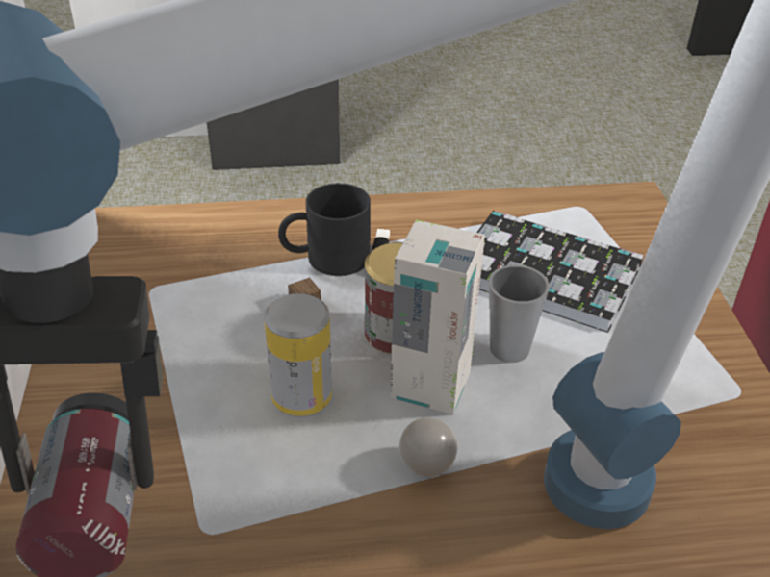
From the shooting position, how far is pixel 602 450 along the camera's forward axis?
810mm

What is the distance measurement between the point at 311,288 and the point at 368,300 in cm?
10.1

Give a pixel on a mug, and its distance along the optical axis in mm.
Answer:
(334,237), 1122 mm

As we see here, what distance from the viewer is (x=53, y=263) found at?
460 millimetres

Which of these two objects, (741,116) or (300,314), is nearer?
(741,116)

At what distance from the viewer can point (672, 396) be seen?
1012 mm

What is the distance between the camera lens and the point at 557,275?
113.8cm

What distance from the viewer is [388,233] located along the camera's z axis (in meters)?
1.207

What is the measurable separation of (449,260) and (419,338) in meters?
0.100

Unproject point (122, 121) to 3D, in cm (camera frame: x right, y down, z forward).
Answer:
(-12.3, -7.8, 43.3)

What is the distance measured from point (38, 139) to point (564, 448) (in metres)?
0.640

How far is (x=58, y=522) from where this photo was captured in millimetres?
536

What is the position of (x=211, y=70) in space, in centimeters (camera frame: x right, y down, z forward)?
(-8.2, -10.3, 43.8)

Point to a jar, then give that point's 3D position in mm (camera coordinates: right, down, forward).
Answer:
[80,491], at (-182, 122, 553)

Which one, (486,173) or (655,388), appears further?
(486,173)

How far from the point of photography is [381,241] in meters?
1.189

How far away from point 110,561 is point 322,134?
8.243 feet

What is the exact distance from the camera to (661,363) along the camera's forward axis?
2.536 ft

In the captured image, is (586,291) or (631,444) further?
(586,291)
